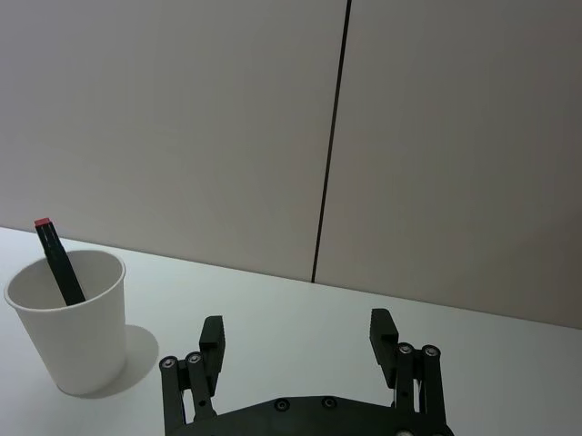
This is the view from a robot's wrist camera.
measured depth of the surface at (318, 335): 468 mm.
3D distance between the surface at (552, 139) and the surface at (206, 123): 437 mm.
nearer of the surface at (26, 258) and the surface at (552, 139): The surface at (552, 139).
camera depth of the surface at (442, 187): 472 mm.
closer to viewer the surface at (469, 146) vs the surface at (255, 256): The surface at (469, 146).
